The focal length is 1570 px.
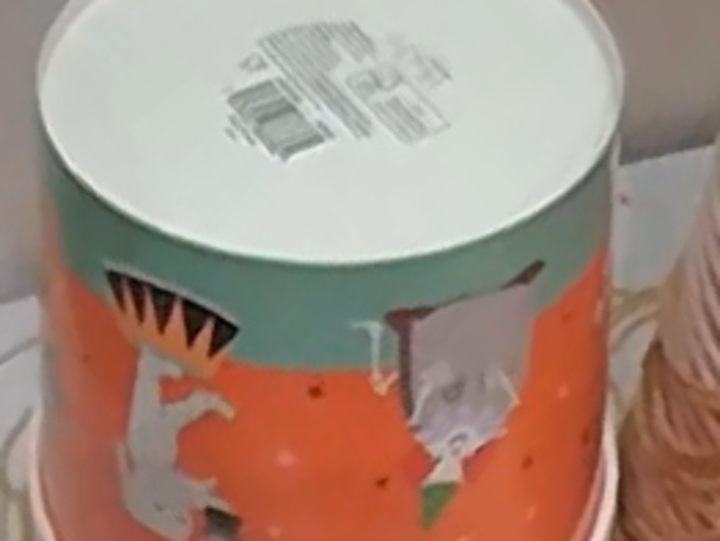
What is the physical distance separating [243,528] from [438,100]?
10.8 centimetres

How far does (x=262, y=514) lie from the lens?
0.355m

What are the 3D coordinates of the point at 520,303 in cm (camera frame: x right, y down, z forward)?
(3.3, 0.7, 33.2)

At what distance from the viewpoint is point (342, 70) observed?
1.204 feet

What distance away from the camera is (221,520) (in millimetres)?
359

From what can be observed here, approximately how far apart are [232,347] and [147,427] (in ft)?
0.129

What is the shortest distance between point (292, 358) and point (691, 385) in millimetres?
112

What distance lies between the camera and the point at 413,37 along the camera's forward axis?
37.0 cm

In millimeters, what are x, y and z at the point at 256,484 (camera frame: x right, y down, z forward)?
(-23, 48, 350)

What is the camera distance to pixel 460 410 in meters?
0.340

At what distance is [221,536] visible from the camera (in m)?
0.363

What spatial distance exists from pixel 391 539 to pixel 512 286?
0.234ft

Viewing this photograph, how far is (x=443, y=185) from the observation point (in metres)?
0.346

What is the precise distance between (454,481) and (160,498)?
0.067 m

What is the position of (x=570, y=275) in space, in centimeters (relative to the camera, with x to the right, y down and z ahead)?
(4.5, 0.1, 33.9)

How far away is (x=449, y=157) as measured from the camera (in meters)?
0.350

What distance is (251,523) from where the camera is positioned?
35.7cm

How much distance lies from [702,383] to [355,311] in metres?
0.106
